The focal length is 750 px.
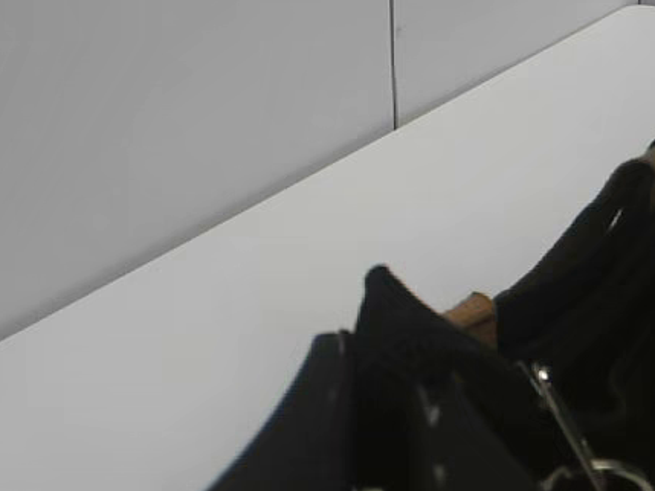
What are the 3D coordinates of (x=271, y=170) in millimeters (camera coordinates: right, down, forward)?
(-41, -55, 544)

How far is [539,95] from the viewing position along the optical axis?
619mm

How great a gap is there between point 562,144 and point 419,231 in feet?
0.486

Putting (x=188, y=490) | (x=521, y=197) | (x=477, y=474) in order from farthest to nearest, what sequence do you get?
(x=521, y=197) → (x=188, y=490) → (x=477, y=474)

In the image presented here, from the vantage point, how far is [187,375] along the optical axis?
0.434 meters

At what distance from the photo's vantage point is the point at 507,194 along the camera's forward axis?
0.526 metres

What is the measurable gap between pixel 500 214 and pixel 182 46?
0.776ft

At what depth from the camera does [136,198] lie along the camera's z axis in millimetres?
486

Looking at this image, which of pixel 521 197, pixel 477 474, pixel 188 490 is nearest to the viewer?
pixel 477 474

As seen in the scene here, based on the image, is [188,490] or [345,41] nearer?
[188,490]

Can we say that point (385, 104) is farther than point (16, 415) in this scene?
Yes

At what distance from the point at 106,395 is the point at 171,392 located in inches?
1.43

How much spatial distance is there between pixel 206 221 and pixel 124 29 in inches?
6.11

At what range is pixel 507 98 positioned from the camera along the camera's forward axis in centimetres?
61.9

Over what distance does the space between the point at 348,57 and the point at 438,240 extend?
0.151 m

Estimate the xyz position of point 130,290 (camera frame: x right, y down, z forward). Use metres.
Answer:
(-0.125, 0.028, 0.489)

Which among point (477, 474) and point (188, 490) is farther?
point (188, 490)

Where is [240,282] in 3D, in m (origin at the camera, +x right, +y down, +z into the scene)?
(-0.056, 0.024, 0.485)

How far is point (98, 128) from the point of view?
0.444 m

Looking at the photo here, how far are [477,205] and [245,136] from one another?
16.9 cm

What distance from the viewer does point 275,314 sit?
46.2cm

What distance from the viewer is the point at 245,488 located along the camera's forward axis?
0.079 metres

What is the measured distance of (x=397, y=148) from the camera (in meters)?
0.580
